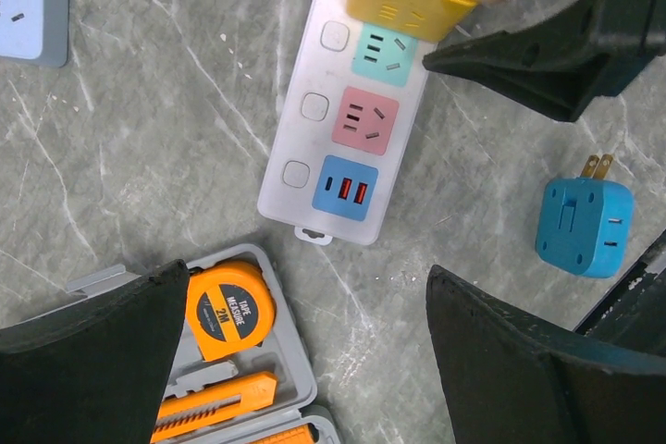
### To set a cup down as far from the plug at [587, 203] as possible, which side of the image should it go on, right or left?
Left

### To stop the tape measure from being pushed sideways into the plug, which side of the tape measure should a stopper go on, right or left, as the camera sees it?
Right

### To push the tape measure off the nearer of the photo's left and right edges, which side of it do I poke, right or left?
Right

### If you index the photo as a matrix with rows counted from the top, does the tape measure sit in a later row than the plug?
Yes

